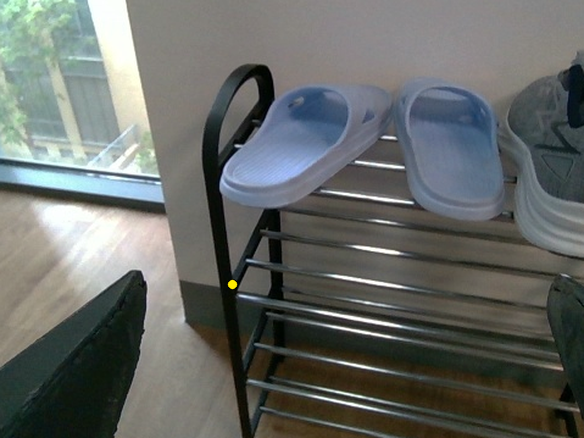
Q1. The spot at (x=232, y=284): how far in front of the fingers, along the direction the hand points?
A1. 31.0 cm along the approach axis.

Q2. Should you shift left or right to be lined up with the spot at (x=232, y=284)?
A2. Left, that's it.

